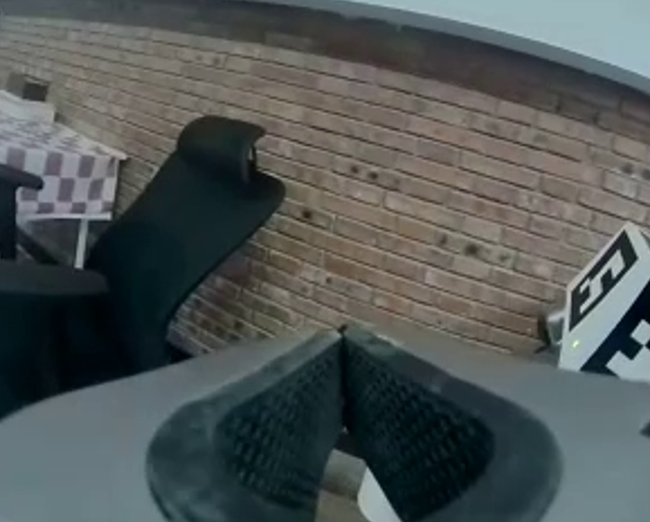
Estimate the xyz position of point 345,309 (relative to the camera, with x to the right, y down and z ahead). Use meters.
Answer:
(0.063, 0.154, 1.102)

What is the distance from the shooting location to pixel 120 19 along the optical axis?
3.667 ft

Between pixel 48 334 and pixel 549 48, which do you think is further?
pixel 549 48

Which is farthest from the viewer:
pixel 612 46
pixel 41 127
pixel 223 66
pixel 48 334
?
pixel 41 127

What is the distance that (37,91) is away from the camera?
3.740 ft

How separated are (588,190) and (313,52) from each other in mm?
934

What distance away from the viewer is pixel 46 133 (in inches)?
41.87

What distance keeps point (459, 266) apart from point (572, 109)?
564 mm

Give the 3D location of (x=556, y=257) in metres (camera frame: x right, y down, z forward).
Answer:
(0.661, 0.022, 0.883)

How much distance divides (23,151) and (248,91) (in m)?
0.754

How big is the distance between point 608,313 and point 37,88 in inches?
74.81

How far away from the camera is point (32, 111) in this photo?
1150 mm

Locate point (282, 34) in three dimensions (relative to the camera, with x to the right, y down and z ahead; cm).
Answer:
(-14.9, -72.9, 94.2)

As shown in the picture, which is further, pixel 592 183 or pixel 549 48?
pixel 592 183

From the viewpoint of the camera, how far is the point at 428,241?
0.978m

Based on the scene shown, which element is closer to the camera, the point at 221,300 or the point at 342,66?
the point at 342,66

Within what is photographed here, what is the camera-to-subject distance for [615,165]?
2.520 ft

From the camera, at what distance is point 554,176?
82.9 centimetres

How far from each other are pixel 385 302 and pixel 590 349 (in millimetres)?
923

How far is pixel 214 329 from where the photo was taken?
1.274 m

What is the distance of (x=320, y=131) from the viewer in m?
0.987

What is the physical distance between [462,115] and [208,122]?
0.739 m

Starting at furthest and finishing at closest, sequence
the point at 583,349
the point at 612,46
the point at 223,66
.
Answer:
the point at 223,66
the point at 612,46
the point at 583,349
